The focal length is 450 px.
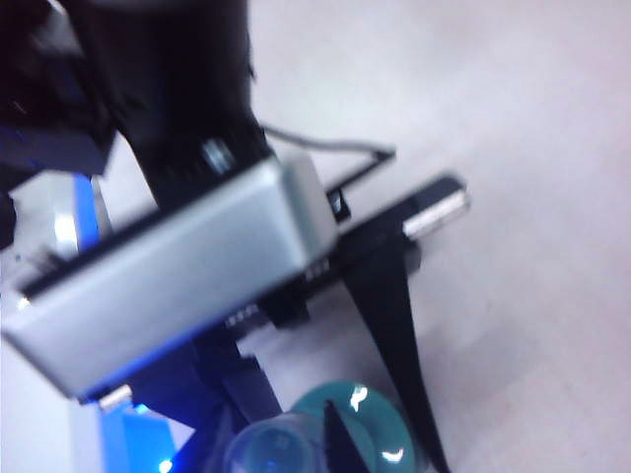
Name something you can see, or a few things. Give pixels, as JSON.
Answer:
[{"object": "lid", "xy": [281, 446]}, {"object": "sprayer", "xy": [380, 434]}]

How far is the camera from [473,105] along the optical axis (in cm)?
26.0

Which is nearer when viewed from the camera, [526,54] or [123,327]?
[123,327]

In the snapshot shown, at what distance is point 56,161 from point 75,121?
27mm

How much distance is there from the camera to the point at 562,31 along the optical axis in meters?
0.26

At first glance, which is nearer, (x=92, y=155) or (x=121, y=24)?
(x=121, y=24)

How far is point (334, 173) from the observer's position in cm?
27.7

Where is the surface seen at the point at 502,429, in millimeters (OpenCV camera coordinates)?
(77, 83, 192)

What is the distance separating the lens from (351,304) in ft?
0.79

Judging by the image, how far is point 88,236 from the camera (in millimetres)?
356

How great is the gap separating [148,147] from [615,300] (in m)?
0.21

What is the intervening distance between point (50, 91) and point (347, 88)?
0.590 ft

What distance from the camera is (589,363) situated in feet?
0.62

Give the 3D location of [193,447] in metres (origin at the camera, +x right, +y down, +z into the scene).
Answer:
(-0.023, 0.039, 0.082)

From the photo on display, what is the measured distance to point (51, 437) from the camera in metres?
0.28

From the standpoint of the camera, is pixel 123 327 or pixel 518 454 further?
pixel 518 454

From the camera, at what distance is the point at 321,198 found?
10.1 centimetres

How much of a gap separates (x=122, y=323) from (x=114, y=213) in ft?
0.90
